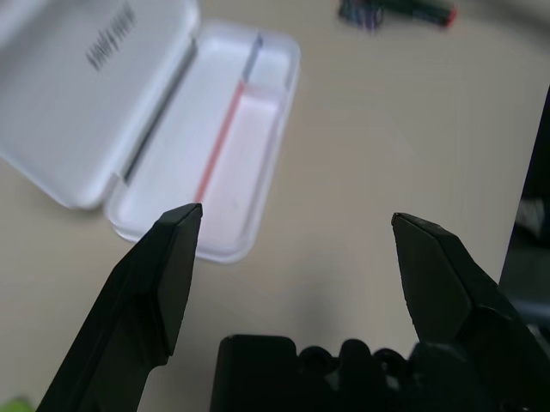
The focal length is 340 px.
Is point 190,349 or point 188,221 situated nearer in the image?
point 188,221

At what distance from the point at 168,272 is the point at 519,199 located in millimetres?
239

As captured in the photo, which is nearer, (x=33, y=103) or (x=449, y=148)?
(x=33, y=103)

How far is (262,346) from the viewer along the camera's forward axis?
0.209 ft

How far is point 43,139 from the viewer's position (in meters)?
0.160

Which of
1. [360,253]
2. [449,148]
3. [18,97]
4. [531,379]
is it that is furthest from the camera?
[449,148]

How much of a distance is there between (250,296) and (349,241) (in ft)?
0.220

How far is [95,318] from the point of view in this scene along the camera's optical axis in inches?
2.79

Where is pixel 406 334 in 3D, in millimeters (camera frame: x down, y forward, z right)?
(68, 181, 71)

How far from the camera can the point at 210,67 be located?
263 mm

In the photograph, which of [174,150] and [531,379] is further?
[174,150]

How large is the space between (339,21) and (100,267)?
0.926 feet

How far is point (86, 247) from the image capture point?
0.188 meters

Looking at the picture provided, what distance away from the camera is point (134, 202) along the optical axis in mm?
203

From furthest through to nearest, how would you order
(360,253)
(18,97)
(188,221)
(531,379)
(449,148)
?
(449,148) > (360,253) > (18,97) > (188,221) > (531,379)

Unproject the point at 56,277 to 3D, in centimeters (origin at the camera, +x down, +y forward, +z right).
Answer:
(3.7, 18.0, -11.6)

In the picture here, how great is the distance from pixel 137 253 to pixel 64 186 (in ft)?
0.377

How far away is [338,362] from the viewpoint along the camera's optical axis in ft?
0.206

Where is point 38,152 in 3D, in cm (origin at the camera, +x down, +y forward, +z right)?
(-2.6, 15.8, -11.0)

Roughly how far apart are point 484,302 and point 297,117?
0.635 feet

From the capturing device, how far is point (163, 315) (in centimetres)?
8.3

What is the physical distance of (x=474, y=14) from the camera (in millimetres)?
327

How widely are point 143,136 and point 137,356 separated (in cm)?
17.5
